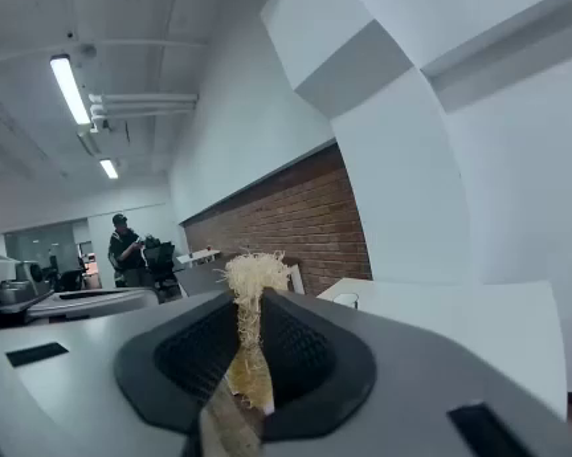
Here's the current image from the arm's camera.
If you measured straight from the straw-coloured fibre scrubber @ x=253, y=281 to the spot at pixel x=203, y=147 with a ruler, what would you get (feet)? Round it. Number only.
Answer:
8
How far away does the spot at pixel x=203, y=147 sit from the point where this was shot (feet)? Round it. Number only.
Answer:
7
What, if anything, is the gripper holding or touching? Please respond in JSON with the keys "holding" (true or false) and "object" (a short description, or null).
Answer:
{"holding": true, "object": "bundle of pale, straw-coloured fibres with a yellowish lower part"}
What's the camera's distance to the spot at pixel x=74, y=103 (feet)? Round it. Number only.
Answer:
4
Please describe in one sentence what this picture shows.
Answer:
A gripper with dark, textured fingers holds a bundle of pale, straw-coloured fibres in an indoor room with white walls, a section of brick wall and a person standing in the background.
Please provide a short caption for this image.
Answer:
Gripper holding straw-coloured fibres indoors
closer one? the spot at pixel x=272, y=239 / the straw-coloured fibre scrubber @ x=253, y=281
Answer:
straw-coloured fibre scrubber @ x=253, y=281
